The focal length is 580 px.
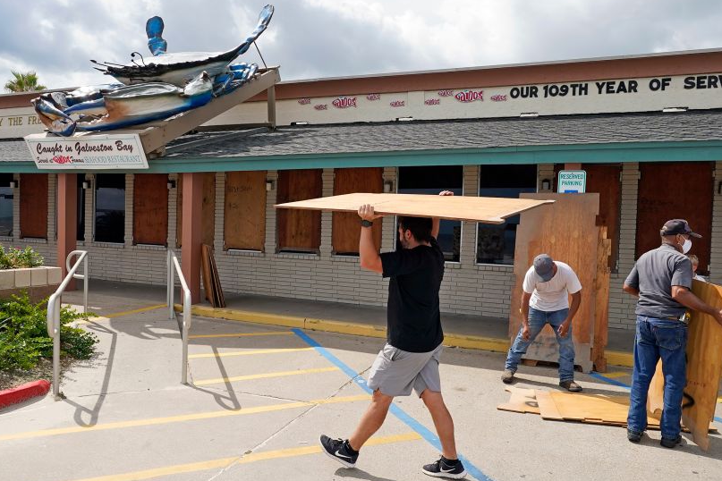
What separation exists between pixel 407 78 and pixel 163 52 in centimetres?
545

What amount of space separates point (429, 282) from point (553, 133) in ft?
18.8

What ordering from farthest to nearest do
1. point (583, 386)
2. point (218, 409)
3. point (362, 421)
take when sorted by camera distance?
1. point (583, 386)
2. point (218, 409)
3. point (362, 421)

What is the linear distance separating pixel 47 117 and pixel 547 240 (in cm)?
942

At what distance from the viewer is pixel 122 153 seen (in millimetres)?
10313

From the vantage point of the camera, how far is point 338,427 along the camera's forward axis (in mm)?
4901

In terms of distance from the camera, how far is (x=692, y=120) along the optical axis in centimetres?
905

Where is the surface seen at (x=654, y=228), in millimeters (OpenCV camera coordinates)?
(4509, -184, 9006)

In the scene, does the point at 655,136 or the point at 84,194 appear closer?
the point at 655,136

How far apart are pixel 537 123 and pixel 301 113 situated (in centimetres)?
545

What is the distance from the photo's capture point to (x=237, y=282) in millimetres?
11719

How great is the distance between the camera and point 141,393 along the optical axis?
571cm

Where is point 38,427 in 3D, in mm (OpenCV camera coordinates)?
(-2697, 1565, 4792)

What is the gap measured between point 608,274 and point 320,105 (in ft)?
26.2

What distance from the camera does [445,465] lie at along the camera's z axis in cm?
394

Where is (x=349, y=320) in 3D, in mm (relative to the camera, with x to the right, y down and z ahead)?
(-184, 1262, 9134)

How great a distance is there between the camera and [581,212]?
709cm

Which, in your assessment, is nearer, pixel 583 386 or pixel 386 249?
pixel 583 386

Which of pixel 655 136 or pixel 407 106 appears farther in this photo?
pixel 407 106

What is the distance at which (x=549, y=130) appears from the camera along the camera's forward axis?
9.02 m

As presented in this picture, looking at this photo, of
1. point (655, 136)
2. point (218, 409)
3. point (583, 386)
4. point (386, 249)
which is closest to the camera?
point (218, 409)

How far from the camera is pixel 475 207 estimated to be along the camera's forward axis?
3.66m

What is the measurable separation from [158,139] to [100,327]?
11.9 ft
